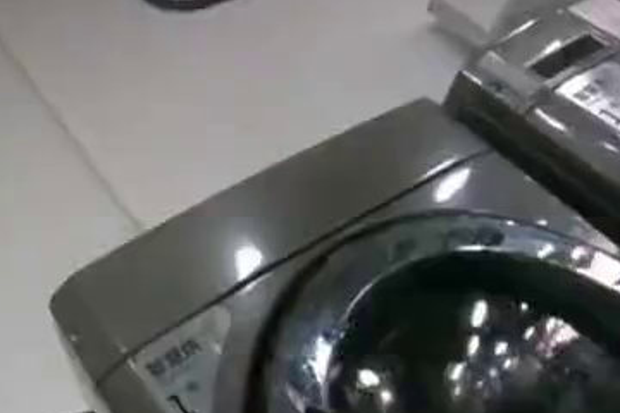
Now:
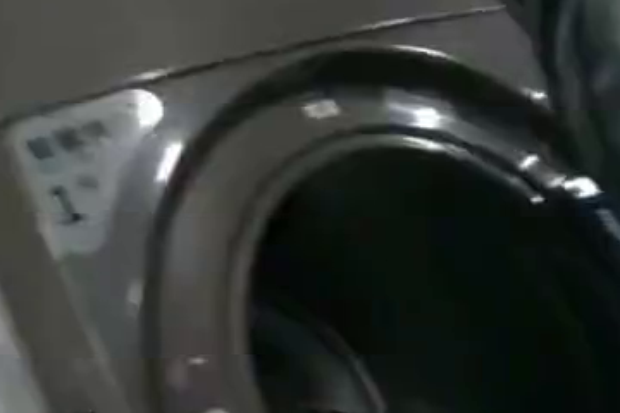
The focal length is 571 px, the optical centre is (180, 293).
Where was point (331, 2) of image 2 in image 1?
[342, 193]
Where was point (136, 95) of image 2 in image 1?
[214, 312]
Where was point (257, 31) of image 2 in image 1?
[290, 236]
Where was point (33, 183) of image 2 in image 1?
[156, 394]
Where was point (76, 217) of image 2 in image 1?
out of view
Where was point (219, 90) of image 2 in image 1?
[271, 291]
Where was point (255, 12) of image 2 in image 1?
[286, 220]
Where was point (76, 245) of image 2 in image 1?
out of view
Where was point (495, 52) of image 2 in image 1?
[486, 193]
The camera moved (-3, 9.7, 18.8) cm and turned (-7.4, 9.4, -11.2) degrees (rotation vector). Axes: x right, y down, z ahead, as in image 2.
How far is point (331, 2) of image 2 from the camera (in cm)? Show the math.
Match in image 1: (342, 193)
Lens distortion: small
Corrected for the turn = (342, 193) rotated by (7.4, -9.4, 11.2) degrees = (271, 145)
Disparity in y = 145 − 2 = 143 px
Pixels from centre = 145 − 293 = -148 px
Depth = (focal length × move down − pixels from centre × move ahead) / disparity = (571 × 9.7 − (-148) × 18.8) / 143 = (5538.7 − (-2782.4)) / 143 = 8321.1 / 143 = 58.2 cm
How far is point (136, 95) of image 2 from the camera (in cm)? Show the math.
Match in image 1: (214, 312)
Lens distortion: small
Corrected for the turn = (214, 312) rotated by (7.4, -9.4, 11.2) degrees = (123, 235)
Disparity in y = 235 − 95 = 140 px
Pixels from centre = 235 − 293 = -58 px
Depth = (focal length × move down − pixels from centre × move ahead) / disparity = (571 × 9.7 − (-58) × 18.8) / 140 = (5538.7 − (-1090.4)) / 140 = 6629.1 / 140 = 47.4 cm
